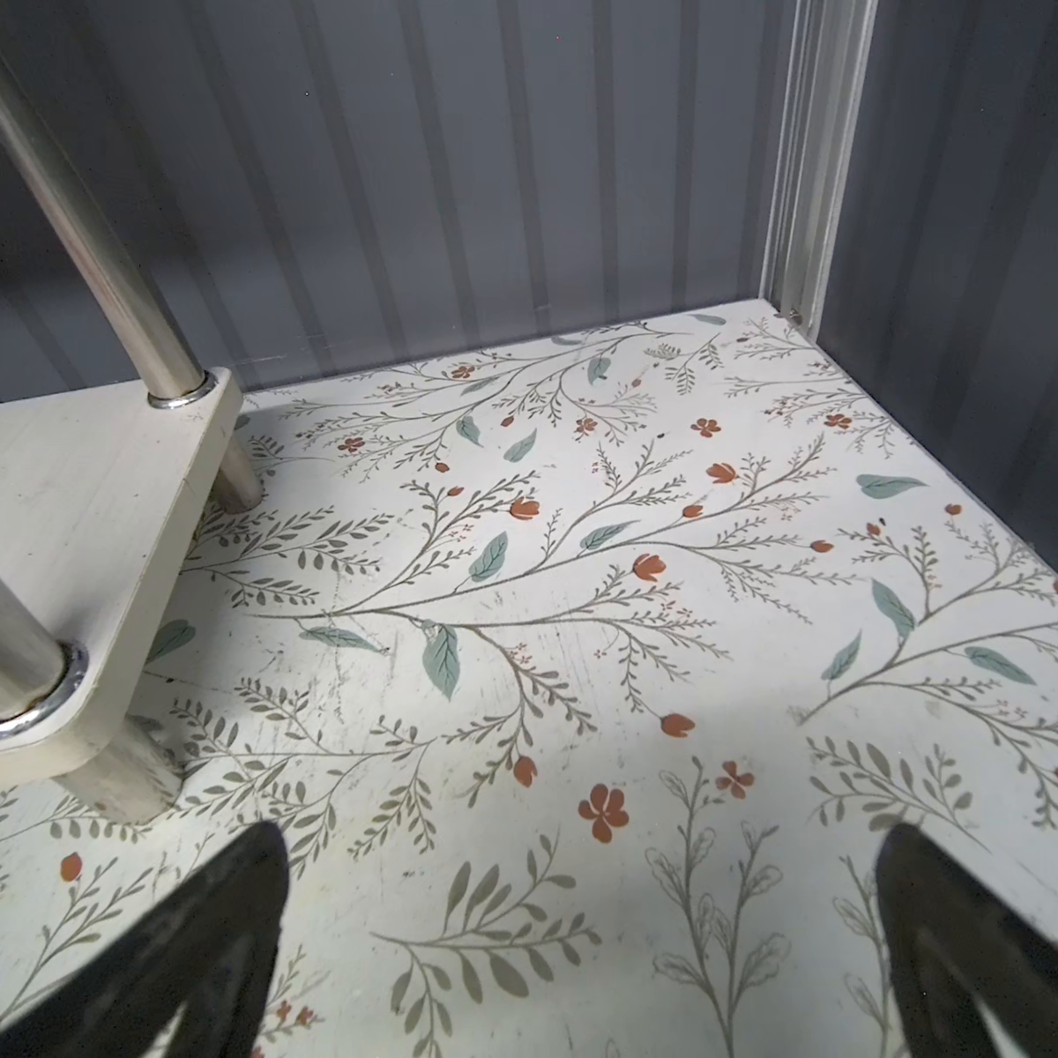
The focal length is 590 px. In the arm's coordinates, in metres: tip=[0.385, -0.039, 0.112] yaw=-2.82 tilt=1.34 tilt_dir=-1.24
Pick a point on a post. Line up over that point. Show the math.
Post: at (169, 368)
Spot straight below the gripper: (600, 1024)
Error right in the picture ≈ -0.188 m
Error up in the picture ≈ 0.212 m
Picture right, in the arm's axes = (cos(yaw), sin(yaw)) = (cos(-2.82), sin(-2.82)) = (-0.949, -0.316)
Picture up, in the arm's axes = (-sin(yaw), cos(yaw)) = (0.316, -0.949)
Move = error right · picture right + error up · picture up = -0.188 · (-0.949, -0.316) + 0.212 · (0.316, -0.949) = (0.245, -0.142) m
Goal = tip + move = (0.385, -0.039) + (0.245, -0.142) = (0.630, -0.181) m
Distance to move = √(0.245² + (-0.142)²) = 0.283 m
Lined up before the move (within 0.02 m)? 0.283 ≥ 0.02, so no
